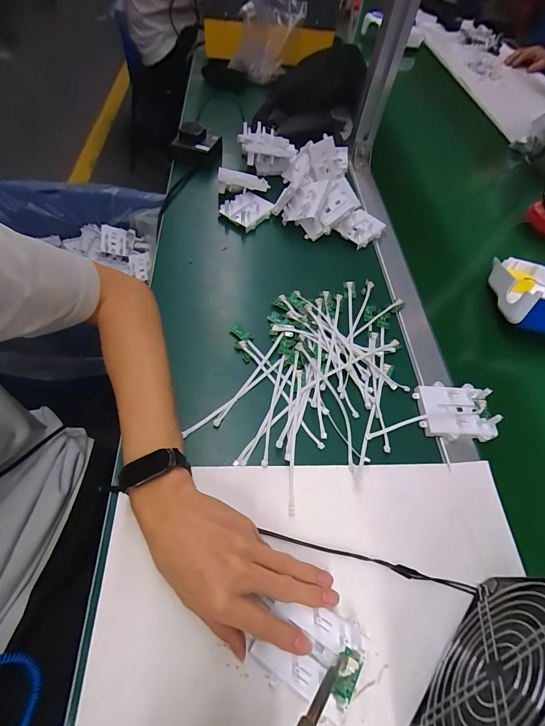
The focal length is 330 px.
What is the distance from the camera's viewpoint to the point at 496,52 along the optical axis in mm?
1058

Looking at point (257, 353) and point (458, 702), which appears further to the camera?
point (257, 353)

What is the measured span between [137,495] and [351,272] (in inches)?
15.89

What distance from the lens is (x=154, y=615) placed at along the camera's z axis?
11.79 inches

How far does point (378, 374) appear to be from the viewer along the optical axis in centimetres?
41.2

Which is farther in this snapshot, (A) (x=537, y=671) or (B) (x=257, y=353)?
(B) (x=257, y=353)

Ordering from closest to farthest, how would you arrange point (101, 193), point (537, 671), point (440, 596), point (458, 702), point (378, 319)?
1. point (537, 671)
2. point (458, 702)
3. point (440, 596)
4. point (378, 319)
5. point (101, 193)

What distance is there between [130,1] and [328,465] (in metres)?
1.565

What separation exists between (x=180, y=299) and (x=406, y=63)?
1.142 meters

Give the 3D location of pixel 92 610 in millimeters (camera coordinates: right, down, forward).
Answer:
(-155, 214, 289)

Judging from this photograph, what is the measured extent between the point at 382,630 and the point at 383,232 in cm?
53.4

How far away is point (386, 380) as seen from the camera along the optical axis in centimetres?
41.0

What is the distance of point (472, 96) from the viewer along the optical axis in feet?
3.171

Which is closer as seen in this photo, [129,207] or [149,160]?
[129,207]

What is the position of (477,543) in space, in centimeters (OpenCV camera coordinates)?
(19.6, 17.2, 32.1)

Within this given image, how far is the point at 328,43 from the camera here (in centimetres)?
76.0

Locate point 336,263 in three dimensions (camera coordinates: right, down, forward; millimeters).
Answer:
(99, -154, 517)

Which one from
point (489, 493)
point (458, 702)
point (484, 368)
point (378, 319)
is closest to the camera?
point (458, 702)

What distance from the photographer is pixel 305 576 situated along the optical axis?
285mm

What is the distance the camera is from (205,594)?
0.241 metres

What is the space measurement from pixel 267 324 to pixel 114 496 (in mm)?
259

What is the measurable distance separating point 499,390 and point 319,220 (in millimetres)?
394

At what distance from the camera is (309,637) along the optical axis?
26.9 cm
